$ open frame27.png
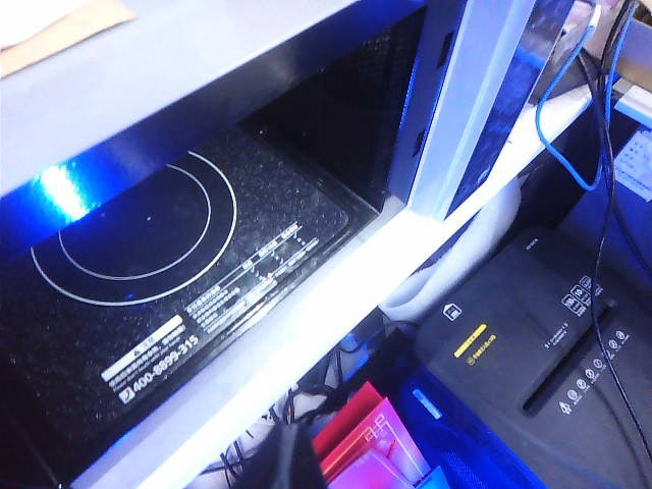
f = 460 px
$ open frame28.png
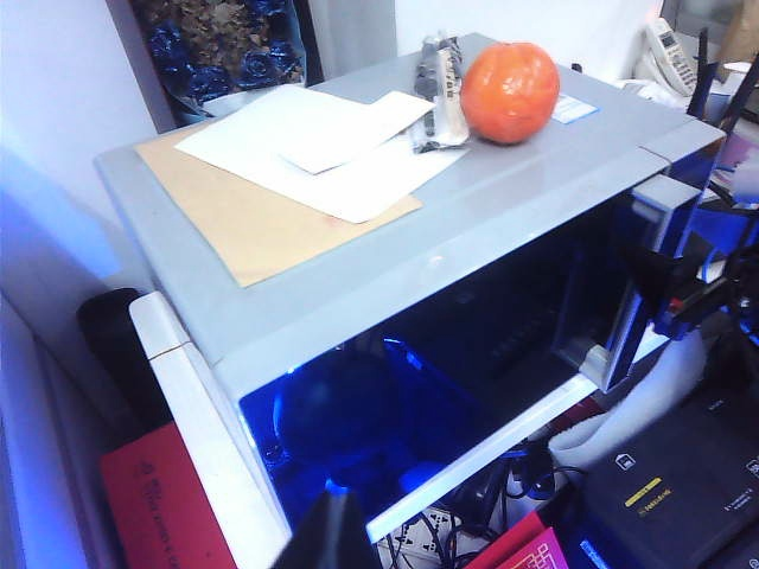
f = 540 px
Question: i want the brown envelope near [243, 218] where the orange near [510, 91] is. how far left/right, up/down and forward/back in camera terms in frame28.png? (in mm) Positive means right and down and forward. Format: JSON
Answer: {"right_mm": 196, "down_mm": -97, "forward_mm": 11}

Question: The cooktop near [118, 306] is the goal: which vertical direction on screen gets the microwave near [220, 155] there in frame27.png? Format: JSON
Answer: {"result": "down"}

